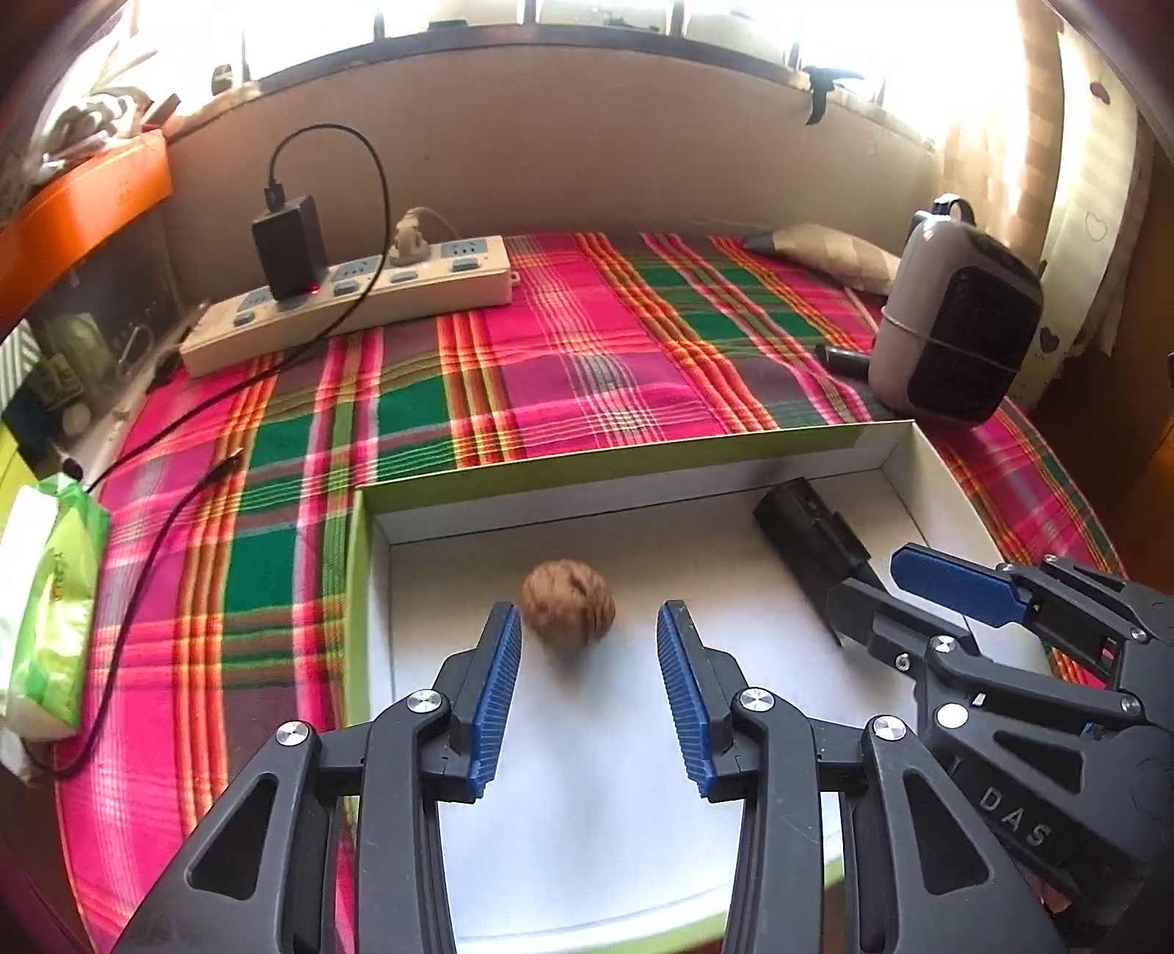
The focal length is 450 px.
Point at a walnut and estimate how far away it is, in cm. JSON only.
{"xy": [568, 602], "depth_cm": 12.6}
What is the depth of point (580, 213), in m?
0.381
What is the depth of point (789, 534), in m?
0.156
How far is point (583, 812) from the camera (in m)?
0.109
